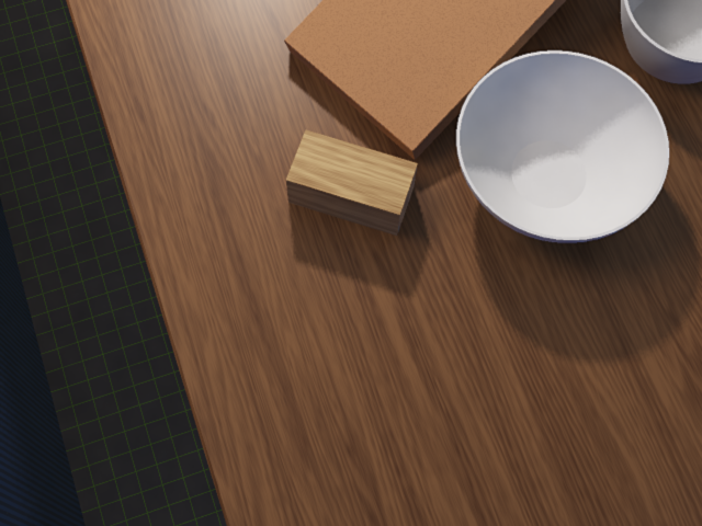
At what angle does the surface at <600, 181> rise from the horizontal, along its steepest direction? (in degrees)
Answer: 33 degrees
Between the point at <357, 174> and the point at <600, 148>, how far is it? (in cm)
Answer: 17.1 cm
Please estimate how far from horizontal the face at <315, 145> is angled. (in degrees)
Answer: 0 degrees
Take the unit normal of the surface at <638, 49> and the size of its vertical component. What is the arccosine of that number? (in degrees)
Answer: 75 degrees
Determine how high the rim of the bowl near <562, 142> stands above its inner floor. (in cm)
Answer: 4.7 cm
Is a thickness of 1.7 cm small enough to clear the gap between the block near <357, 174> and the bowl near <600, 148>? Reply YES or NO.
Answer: YES
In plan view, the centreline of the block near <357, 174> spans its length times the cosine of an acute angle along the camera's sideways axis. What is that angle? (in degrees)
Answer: 18 degrees
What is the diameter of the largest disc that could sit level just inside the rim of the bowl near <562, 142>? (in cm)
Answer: 13.3 cm
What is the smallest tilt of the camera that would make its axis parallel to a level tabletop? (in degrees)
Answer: 69 degrees
